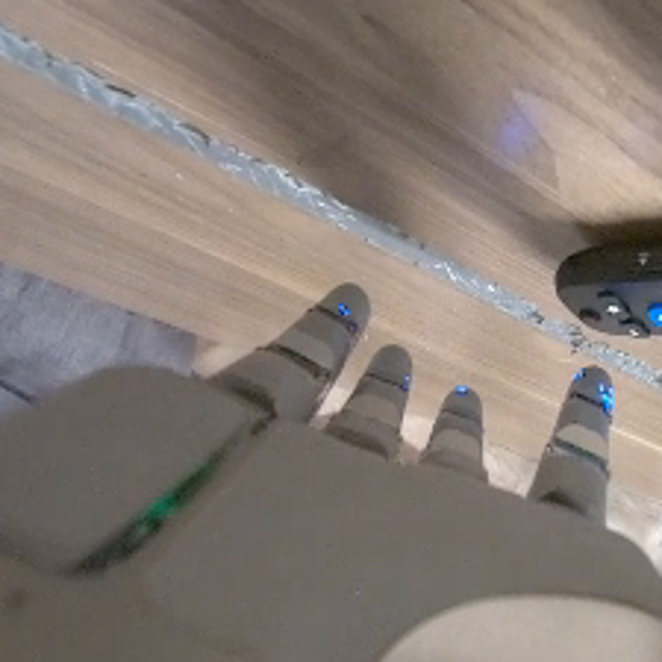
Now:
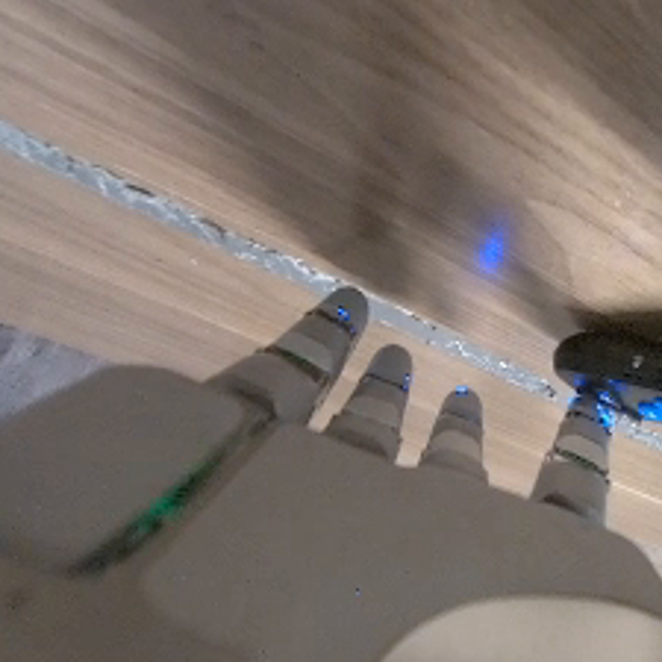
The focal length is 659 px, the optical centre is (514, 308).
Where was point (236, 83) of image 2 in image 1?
out of view
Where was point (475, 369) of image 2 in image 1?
[463, 295]
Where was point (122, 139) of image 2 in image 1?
[101, 30]
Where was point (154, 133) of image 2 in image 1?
[134, 22]
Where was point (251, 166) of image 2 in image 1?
[233, 58]
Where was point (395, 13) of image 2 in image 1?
out of view
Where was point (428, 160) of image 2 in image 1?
[411, 45]
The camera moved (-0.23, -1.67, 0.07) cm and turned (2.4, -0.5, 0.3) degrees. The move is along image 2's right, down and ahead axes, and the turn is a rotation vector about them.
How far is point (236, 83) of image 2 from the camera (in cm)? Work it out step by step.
Same point in image 1: out of view, so can't triangulate
Depth by eye ~ 13.6 cm
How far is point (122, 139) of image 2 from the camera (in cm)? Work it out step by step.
Same point in image 1: (101, 30)
Lens distortion: small, but non-square pixels can throw off triangulation
Depth by eye ~ 16.6 cm
